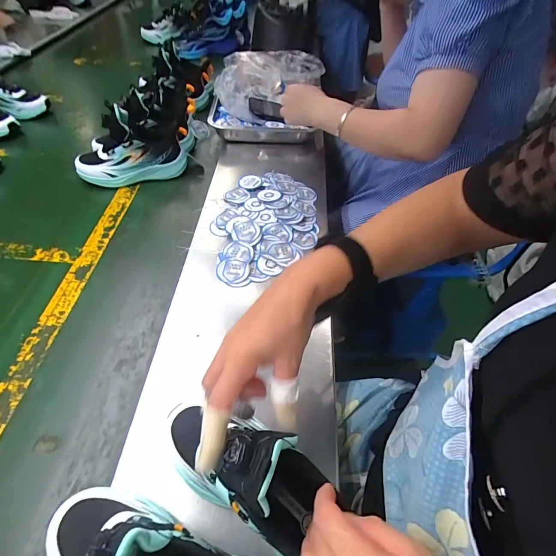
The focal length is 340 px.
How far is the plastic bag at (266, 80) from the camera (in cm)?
85.1
